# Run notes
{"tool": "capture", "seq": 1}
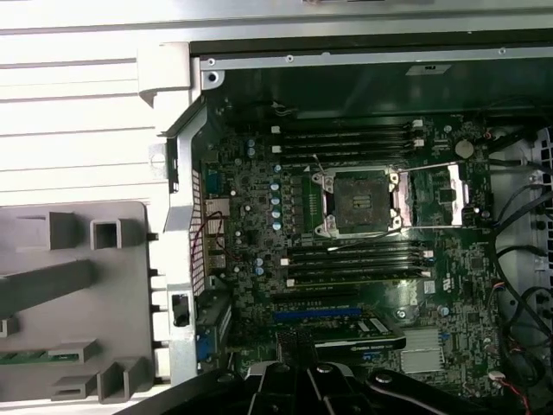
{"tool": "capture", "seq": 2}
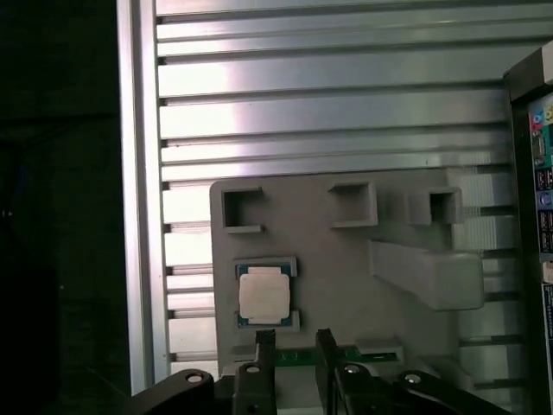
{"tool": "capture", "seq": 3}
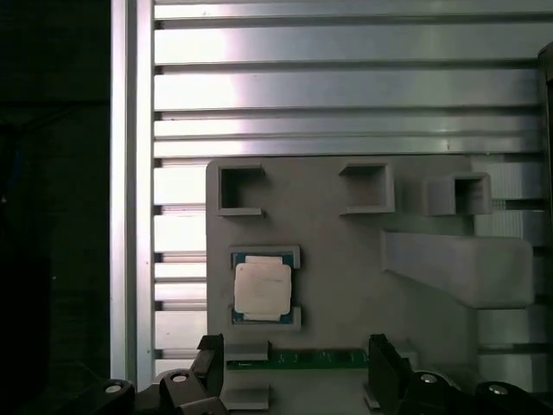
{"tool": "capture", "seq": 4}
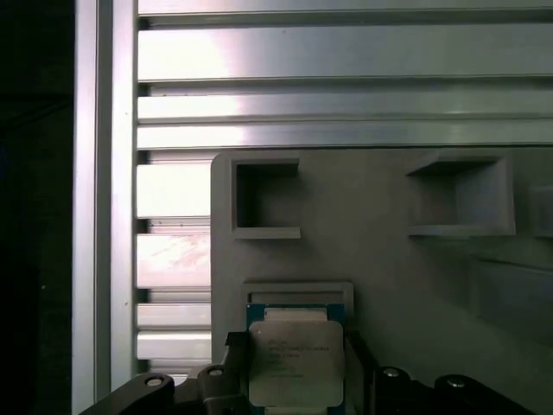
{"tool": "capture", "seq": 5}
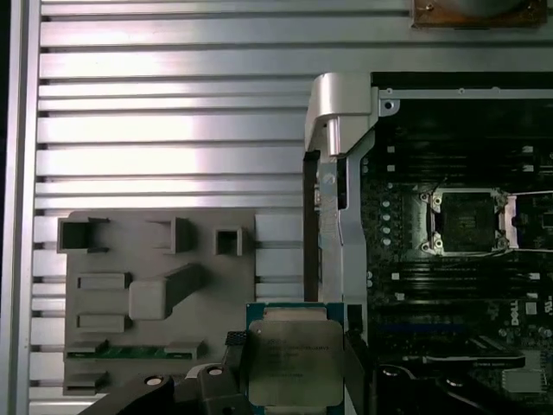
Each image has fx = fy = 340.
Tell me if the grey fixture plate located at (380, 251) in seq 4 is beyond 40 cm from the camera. No.
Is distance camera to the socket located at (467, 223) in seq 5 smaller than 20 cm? No.
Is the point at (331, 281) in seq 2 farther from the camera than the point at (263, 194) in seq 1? No.
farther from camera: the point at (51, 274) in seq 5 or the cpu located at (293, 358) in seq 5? point at (51, 274) in seq 5
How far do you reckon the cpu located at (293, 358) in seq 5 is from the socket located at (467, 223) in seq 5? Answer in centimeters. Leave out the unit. 30.5
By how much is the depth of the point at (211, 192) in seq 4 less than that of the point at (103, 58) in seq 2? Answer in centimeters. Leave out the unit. 98.0
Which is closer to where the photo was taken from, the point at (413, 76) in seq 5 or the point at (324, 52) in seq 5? point at (413, 76) in seq 5
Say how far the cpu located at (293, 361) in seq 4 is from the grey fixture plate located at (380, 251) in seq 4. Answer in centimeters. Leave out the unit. 7.7
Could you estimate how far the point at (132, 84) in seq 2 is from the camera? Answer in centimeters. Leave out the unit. 32.4
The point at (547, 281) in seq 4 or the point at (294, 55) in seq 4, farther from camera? point at (294, 55) in seq 4
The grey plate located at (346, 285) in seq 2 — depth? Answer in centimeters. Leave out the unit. 31.0
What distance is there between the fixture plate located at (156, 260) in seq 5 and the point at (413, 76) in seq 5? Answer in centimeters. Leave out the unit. 31.8
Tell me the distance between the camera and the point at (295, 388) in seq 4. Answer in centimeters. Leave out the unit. 14.9
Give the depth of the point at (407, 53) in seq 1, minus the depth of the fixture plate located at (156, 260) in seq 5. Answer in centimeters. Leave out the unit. -17.7
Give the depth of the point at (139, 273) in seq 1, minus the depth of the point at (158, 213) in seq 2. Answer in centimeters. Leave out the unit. 5.3
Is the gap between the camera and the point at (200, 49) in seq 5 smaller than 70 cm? Yes.
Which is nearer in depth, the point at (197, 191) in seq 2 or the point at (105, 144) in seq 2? point at (197, 191) in seq 2
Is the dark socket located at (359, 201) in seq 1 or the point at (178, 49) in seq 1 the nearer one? point at (178, 49) in seq 1
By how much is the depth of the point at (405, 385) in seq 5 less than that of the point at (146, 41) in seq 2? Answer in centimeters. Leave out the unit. 21.8
